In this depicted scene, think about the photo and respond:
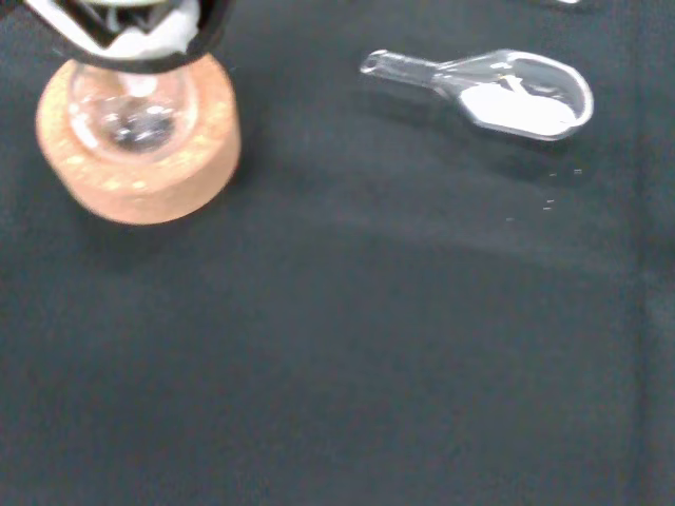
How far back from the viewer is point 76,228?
0.908 ft

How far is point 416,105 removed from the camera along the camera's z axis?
312 millimetres

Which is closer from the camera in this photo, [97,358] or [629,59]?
[97,358]

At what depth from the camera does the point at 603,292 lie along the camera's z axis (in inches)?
11.01

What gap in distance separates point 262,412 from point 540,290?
0.128 meters

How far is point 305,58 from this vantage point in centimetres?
31.9

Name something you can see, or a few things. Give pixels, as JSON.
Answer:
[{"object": "cork ring", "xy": [137, 148]}]

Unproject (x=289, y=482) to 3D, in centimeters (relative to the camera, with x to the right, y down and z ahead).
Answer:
(-1.9, 8.6, 24.2)

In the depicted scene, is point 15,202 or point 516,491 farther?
point 15,202

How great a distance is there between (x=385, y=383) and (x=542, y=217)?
0.346ft

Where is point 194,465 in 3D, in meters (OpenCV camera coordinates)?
(-0.055, 0.079, 0.243)

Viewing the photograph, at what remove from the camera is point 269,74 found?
314 millimetres

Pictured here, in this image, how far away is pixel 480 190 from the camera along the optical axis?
0.296 meters

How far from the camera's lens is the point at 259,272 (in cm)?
27.4

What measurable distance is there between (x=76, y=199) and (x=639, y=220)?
0.250 m

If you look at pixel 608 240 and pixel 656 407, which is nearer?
pixel 656 407

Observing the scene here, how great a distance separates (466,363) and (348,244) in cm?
7.1

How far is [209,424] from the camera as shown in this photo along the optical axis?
0.249 meters
